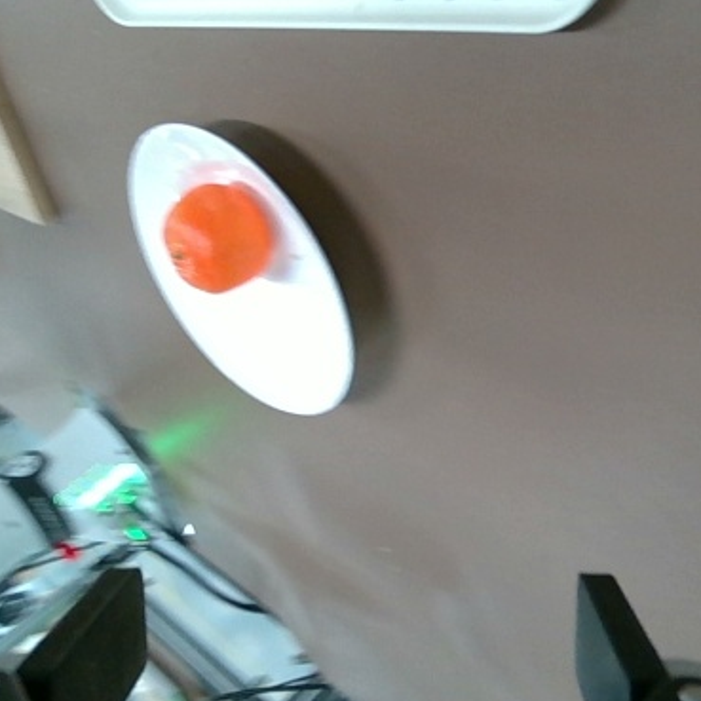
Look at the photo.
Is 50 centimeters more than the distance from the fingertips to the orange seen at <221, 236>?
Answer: Yes
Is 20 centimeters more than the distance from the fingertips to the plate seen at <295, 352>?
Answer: No
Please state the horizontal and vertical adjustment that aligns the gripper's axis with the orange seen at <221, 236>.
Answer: Left 10.9 centimeters and up 7.8 centimeters
